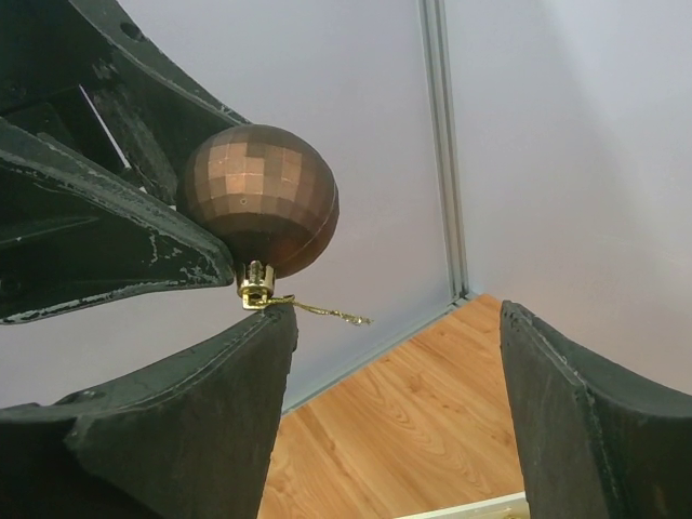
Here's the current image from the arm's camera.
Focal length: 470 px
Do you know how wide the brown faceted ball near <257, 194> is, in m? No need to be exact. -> 0.05m
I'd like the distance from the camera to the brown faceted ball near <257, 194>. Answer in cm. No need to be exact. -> 12cm
